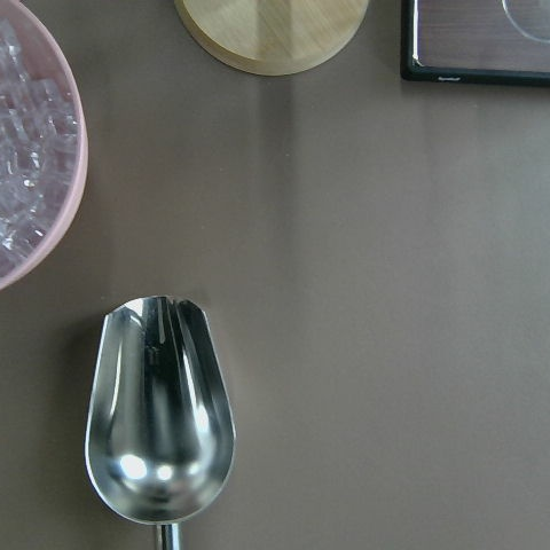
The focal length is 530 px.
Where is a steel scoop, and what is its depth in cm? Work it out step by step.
Pixel: (159, 440)
Opposite edges: (148, 522), (180, 299)
Size in pixels = sqrt((180 - 148)^2 + (522 - 299)^2) = 225 px
Real size: about 14.6 cm
Depth = focal length * real size / size in pixels = 530 * 14.6 / 225 = 34.4 cm
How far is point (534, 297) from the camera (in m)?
0.39
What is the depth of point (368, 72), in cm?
39.9
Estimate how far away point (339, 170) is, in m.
0.40
